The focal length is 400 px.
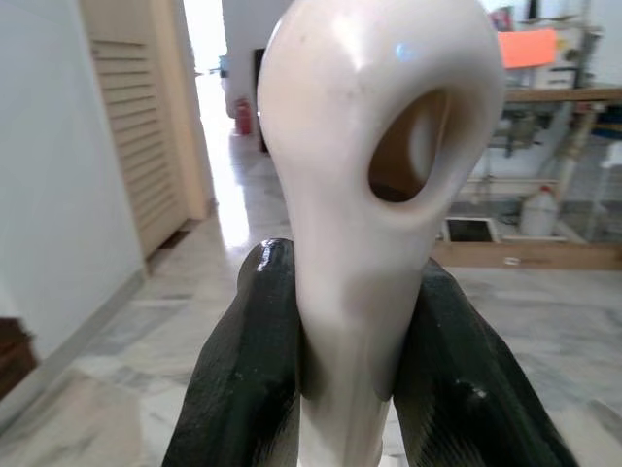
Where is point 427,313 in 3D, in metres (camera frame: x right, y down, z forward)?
(0.019, 0.014, 0.066)

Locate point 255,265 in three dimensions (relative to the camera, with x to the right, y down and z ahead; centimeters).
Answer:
(-1.1, 0.7, 7.5)

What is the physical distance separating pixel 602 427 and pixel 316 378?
3.840ft

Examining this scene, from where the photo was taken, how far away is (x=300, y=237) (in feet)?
0.199

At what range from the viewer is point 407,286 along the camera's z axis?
0.061 metres

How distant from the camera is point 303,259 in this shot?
6.2 centimetres

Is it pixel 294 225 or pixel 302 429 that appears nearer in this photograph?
pixel 294 225

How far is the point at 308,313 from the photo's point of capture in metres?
0.066

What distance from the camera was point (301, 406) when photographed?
81mm

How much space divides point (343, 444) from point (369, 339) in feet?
0.116

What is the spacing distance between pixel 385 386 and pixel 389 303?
2.3 cm

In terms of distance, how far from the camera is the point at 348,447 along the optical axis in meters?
0.086

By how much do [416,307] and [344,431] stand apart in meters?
0.033

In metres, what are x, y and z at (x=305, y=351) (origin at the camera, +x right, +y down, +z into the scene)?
(-0.001, 0.022, 0.071)

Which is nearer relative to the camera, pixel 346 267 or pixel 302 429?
pixel 346 267

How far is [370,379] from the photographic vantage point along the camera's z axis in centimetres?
7.2

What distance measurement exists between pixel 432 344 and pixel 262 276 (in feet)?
0.100

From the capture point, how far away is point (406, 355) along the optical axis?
0.069 m

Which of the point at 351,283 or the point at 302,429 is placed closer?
the point at 351,283

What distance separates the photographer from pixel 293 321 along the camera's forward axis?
0.063 meters
